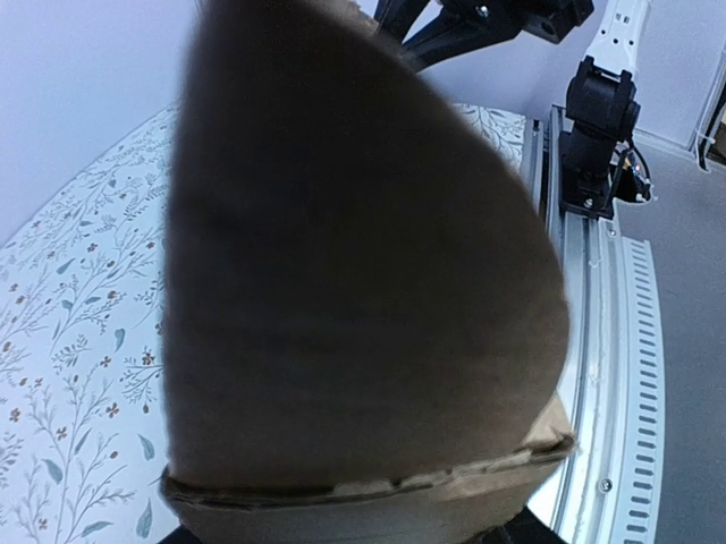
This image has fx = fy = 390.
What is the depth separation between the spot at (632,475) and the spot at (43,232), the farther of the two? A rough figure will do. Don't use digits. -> ten inches
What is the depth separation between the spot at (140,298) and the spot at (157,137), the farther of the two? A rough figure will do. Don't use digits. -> ten inches
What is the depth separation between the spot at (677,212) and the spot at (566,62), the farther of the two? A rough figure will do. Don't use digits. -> five inches
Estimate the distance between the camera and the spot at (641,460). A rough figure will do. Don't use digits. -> eight inches
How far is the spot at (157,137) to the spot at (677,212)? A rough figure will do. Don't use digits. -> thirty-three inches
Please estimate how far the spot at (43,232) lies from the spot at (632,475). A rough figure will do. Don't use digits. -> thirty inches
